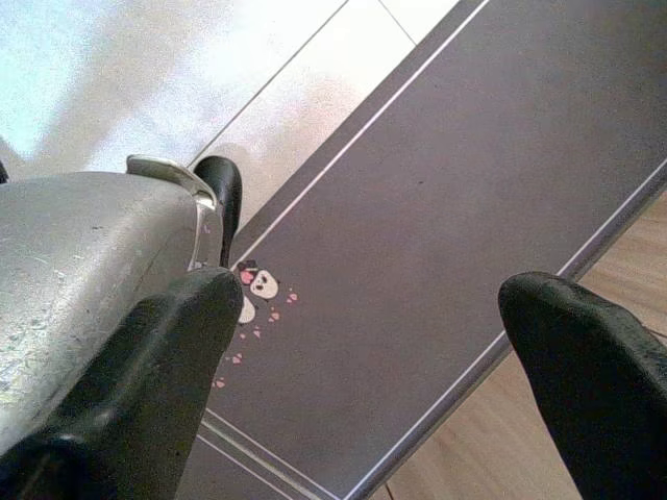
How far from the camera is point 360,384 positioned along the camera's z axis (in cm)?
67.5

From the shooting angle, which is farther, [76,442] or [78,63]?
[78,63]

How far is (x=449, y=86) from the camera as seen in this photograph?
1.923 feet

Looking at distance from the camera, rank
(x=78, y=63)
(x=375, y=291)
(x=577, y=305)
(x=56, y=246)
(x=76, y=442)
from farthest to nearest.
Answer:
1. (x=375, y=291)
2. (x=78, y=63)
3. (x=56, y=246)
4. (x=577, y=305)
5. (x=76, y=442)

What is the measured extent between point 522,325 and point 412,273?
1.811ft

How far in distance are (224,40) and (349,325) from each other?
0.432m

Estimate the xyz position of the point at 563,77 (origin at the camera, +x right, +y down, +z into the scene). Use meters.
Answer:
(0.330, -0.240, 0.606)

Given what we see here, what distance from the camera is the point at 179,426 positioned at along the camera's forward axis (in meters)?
0.071

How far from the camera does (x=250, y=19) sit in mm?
537

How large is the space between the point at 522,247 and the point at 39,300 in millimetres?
667

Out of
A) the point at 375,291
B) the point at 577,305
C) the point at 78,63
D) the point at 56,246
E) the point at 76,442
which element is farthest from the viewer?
the point at 375,291

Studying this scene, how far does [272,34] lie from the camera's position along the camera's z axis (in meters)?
0.546

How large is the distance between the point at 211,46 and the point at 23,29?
0.211 m

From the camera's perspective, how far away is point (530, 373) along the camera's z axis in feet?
0.301

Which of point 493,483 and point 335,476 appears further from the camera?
point 335,476

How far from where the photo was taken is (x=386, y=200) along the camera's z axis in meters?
0.610

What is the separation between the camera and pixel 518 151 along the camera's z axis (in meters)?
0.617

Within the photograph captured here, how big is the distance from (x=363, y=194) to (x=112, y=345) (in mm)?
553

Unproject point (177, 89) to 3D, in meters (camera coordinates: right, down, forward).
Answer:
(-0.200, -0.199, 0.541)

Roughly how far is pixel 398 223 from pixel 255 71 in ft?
0.938

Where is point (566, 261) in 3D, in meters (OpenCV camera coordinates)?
(0.369, 0.028, 0.668)

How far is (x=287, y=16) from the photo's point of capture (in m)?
0.544

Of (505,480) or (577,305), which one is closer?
(577,305)
